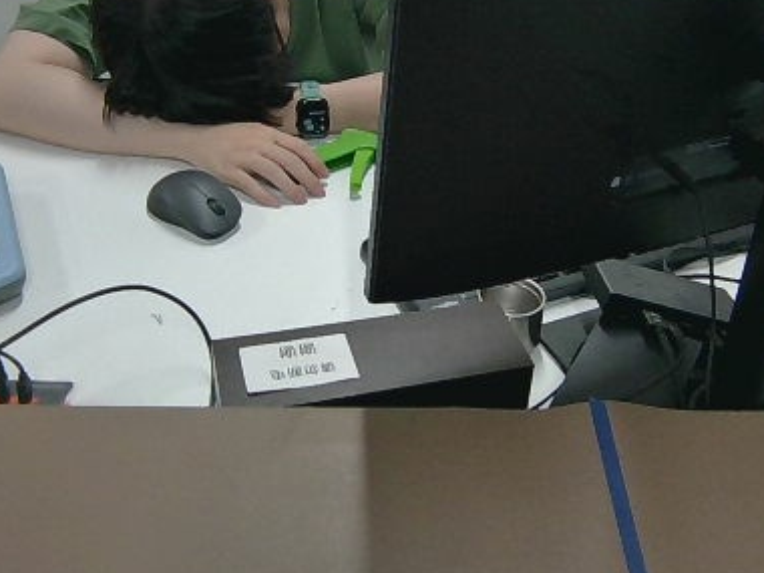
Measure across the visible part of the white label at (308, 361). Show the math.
True span ≈ 7.9 cm
Opposite edges: (243, 370), (353, 356)
Span in the image = √((353 - 243)² + (370 - 356)²) = 111 px
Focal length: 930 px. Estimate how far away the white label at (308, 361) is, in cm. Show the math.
Depth = focal length · true span / span in the image = 930 · 7.9 / 111 = 66.2 cm
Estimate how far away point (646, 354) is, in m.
0.733
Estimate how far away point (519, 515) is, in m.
0.522
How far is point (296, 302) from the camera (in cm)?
83.7
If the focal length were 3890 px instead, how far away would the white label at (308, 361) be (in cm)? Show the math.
Depth = focal length · true span / span in the image = 3890 · 7.9 / 111 = 276.9 cm
